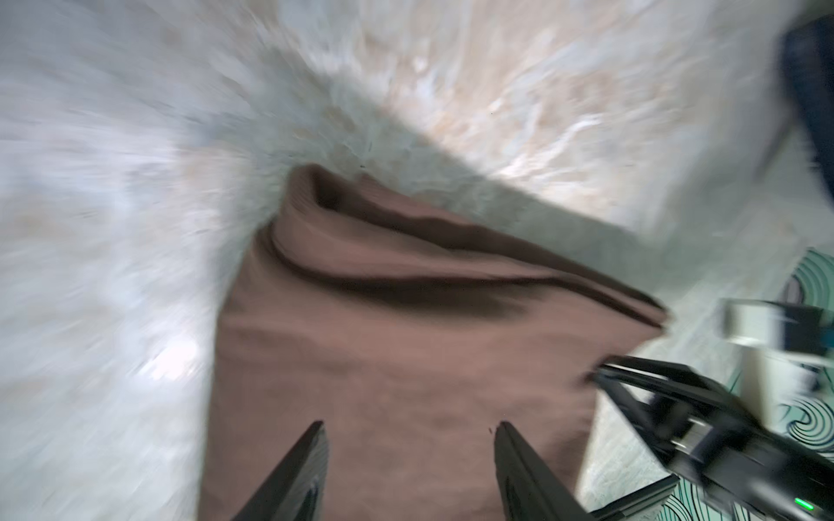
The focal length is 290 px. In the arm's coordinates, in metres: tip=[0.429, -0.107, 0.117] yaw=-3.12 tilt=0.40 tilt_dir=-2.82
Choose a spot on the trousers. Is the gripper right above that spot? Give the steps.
Trousers: at (406, 352)
Going straight down, the gripper lands at: (352, 312)
Offset right in the image ≈ 0.034 m
Offset up in the image ≈ -0.035 m
Image right, in the arm's axes = (cos(yaw), sin(yaw)) = (cos(-3.12), sin(-3.12)) = (-1.000, -0.022)
Image up, in the arm's axes = (-sin(yaw), cos(yaw)) = (0.022, -1.000)
Move = offset right · image right + offset up · image up = 0.034 · (-1.000, -0.022) + (-0.035) · (0.022, -1.000) = (-0.035, 0.034) m
New position = tip + move = (0.429, -0.107) + (-0.035, 0.034) = (0.394, -0.073) m
Length of the move = √((-0.035)² + 0.034²) = 0.049 m
Lined up (within 0.02 m)? 0.049 ≥ 0.02, so no
